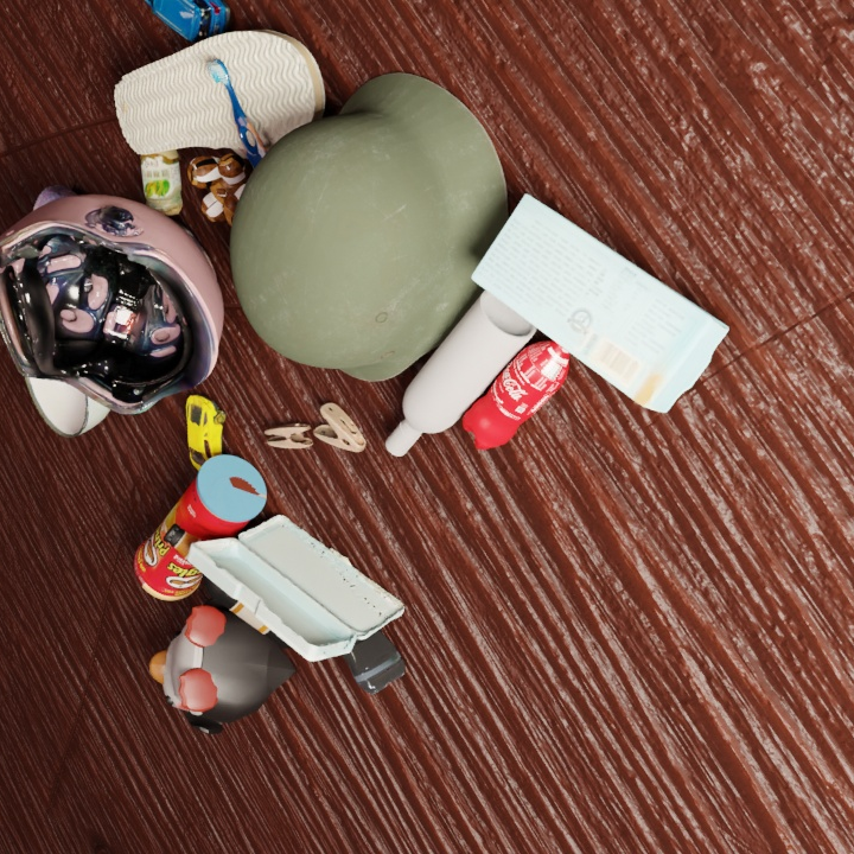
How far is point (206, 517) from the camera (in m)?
1.22
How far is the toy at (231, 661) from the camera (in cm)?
131.5
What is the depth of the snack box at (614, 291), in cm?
77.8
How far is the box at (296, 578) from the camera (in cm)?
110.5
